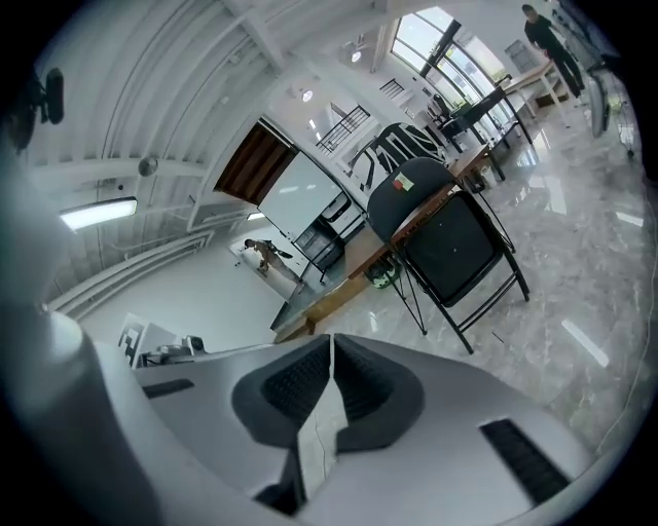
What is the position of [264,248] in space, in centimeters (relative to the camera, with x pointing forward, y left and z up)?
(368.5, 159.7, 27.7)

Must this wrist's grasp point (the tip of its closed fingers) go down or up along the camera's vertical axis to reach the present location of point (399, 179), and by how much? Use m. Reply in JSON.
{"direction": "up", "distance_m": 0.402}

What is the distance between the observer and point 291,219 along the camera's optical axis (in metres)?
2.483

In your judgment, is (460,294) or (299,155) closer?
(460,294)

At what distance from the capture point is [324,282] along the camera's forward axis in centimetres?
272.4

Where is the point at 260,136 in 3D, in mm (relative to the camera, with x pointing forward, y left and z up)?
(1947, 1075, 1935)

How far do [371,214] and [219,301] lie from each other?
312.3 cm

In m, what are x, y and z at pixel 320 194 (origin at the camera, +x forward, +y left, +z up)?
(2.278, 0.137, 0.991)

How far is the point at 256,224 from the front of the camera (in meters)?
4.489

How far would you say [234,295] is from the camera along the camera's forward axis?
2867 mm

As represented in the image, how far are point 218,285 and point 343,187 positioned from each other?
9.689ft

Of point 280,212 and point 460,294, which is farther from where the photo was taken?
point 280,212

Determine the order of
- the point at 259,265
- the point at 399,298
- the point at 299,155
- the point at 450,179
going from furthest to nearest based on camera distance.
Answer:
the point at 259,265 > the point at 299,155 > the point at 399,298 > the point at 450,179

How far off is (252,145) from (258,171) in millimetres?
539

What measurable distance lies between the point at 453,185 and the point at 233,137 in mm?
2424

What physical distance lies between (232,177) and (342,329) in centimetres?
295.4

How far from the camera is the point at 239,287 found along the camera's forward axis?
3.041 meters

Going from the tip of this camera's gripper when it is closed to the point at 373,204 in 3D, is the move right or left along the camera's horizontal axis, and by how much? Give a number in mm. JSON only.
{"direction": "right", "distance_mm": 202}

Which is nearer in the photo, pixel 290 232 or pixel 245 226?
pixel 290 232

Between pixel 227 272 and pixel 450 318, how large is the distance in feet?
12.121

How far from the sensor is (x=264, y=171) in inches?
97.91

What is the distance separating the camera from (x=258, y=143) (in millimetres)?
2047

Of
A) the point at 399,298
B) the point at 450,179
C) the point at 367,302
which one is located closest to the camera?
the point at 450,179

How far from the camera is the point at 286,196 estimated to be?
2351 mm

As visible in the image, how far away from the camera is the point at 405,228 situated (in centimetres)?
65.1

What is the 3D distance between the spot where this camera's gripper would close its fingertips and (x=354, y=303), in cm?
200.9

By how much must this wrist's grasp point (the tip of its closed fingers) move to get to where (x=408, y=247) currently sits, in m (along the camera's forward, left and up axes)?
(0.522, -0.350, 0.106)
